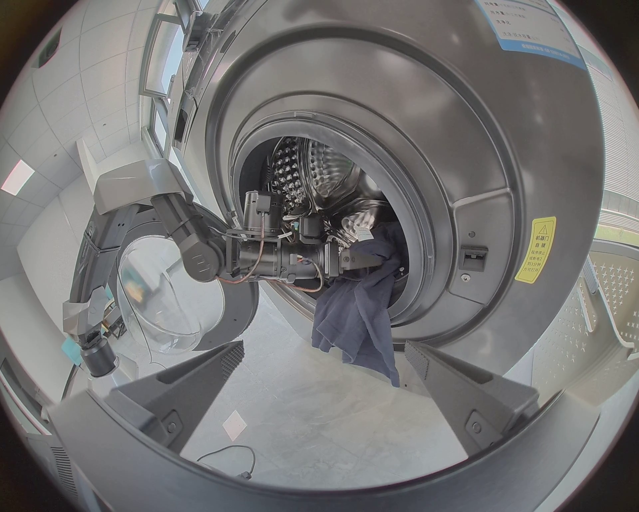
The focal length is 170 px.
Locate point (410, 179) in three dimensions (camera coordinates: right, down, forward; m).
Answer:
(0.065, -0.054, 0.110)

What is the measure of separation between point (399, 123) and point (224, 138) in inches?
9.11

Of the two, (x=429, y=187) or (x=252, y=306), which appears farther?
(x=252, y=306)

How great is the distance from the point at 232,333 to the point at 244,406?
1.132 ft

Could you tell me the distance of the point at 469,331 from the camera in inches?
5.58

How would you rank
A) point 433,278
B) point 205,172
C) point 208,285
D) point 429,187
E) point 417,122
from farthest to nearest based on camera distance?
1. point 208,285
2. point 205,172
3. point 433,278
4. point 429,187
5. point 417,122

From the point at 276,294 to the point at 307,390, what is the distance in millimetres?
344

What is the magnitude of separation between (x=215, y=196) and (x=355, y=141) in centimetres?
32.8

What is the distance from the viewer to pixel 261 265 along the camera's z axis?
20.5cm

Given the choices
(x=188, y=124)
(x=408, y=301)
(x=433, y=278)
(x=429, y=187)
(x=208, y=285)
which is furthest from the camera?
(x=208, y=285)

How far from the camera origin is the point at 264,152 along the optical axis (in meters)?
0.222

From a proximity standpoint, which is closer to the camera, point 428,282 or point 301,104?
point 301,104

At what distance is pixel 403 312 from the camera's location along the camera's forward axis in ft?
0.661

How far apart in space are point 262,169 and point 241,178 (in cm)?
4.2

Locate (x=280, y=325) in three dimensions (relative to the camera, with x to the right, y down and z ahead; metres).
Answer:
(-0.190, 0.338, 0.781)

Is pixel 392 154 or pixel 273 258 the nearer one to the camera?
pixel 392 154

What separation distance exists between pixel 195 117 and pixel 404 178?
317mm

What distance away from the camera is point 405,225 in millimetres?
133

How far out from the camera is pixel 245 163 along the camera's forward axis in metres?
0.208

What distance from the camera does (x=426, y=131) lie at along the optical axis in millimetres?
83

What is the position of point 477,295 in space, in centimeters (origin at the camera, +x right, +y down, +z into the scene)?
(14.2, 3.7, 12.0)

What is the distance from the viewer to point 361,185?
0.434 metres

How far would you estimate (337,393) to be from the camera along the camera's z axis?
0.441m
